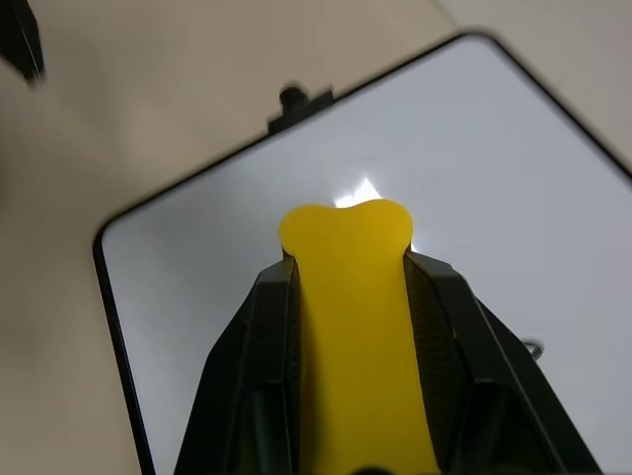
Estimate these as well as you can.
- Work out how far the yellow eraser @ (356, 327) is from the camera's viewpoint.
- 3.6 in
- Work out how far the spot at (329, 235) is from the camera's viewpoint.
- 4.0 in
- Work out how far the spot at (294, 462) is from the camera's viewpoint.
- 2.7 in
- Work out how far the spot at (369, 455) is from the camera's viewpoint.
- 3.2 in
